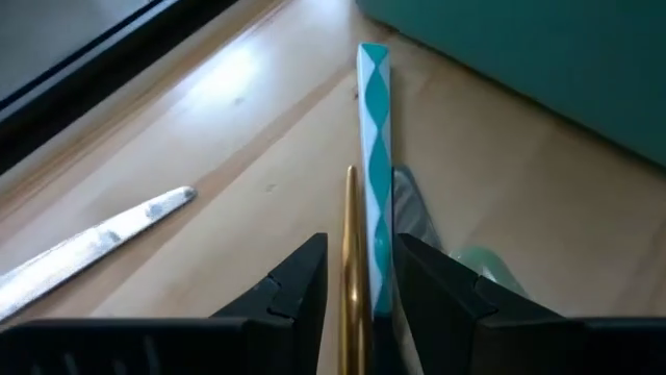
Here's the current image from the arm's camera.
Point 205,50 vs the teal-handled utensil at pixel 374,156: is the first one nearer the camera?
No

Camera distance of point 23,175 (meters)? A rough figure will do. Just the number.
0.16

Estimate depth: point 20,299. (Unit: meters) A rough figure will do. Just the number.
0.13

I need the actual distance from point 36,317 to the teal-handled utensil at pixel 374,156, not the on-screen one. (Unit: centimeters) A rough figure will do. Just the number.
14

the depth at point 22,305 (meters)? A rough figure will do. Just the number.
0.13

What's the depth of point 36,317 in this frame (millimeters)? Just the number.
125

